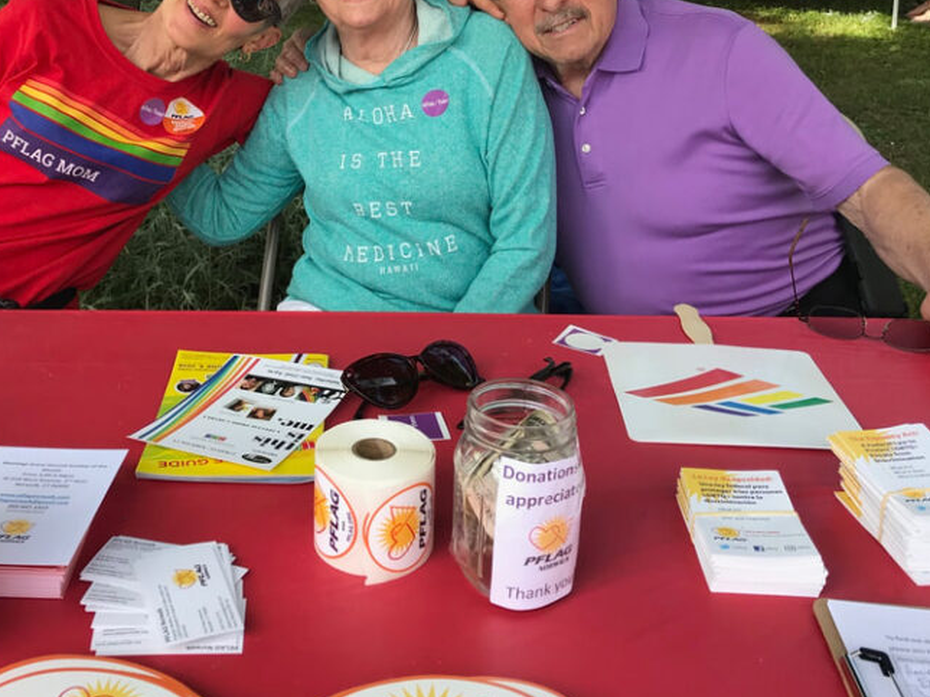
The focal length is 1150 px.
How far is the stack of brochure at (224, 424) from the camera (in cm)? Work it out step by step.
Endpoints: (132, 434), (317, 438)
Actual size: about 25.7 cm
Apparent size = sqrt((317 - 132)^2 + (438 - 434)^2) = 185 px
Depth = focal length * actual size / apparent size = 1150 * 25.7 / 185 = 159.8 cm
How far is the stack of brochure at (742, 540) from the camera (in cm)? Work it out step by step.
Endpoints: (680, 470), (819, 595)
Actual size: about 21.3 cm
Apparent size = sqrt((819 - 680)^2 + (595 - 470)^2) = 187 px
Depth = focal length * actual size / apparent size = 1150 * 21.3 / 187 = 131.0 cm
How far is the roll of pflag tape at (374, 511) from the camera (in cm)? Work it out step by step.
Endpoints: (374, 418), (374, 584)
Actual size: about 18.2 cm
Apparent size = 584 - 418 = 166 px
Depth = focal length * actual size / apparent size = 1150 * 18.2 / 166 = 126.1 cm
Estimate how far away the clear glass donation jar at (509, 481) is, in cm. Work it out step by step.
Endpoints: (522, 379), (514, 611)
Actual size: about 24.4 cm
Apparent size = sqrt((522 - 514)^2 + (611 - 379)^2) = 232 px
Depth = focal length * actual size / apparent size = 1150 * 24.4 / 232 = 120.9 cm
